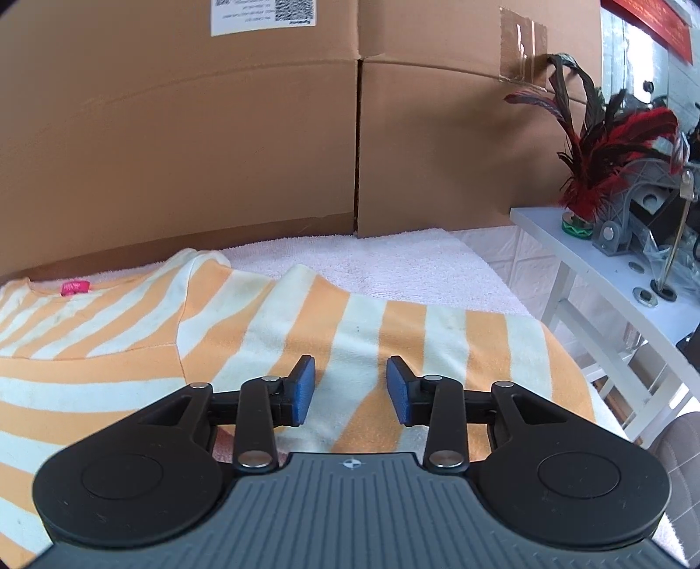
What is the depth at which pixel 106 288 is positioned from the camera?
0.714 ft

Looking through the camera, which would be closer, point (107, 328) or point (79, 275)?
point (107, 328)

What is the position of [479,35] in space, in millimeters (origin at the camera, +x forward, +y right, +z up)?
(215, 113, 230)

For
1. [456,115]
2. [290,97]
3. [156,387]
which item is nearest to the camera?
[156,387]

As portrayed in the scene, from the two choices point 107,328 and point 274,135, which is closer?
point 107,328

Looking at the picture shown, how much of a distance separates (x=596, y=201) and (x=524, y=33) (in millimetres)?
188

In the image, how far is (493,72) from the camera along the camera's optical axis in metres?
0.24

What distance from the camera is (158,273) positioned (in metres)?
0.22

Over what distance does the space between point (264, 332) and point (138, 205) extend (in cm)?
19.1

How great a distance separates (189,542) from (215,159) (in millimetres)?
267

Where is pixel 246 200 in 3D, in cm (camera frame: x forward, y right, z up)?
(26.7, -9.7, 7.6)

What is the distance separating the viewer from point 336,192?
0.28 m

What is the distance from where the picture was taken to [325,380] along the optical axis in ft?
0.49

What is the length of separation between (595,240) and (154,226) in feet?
1.43

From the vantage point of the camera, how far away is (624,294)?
0.651 feet

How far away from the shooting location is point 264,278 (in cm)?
21.6

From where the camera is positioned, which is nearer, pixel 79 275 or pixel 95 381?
pixel 95 381

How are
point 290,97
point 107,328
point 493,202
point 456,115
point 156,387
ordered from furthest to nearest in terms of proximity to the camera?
point 493,202, point 456,115, point 290,97, point 107,328, point 156,387

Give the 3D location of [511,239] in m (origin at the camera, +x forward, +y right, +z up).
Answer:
(0.361, 0.189, 0.057)

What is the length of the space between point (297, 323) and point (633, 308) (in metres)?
0.25

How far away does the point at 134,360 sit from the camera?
15.5cm

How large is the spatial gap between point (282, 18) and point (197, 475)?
0.28 meters

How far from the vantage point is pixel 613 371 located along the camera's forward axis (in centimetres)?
28.6
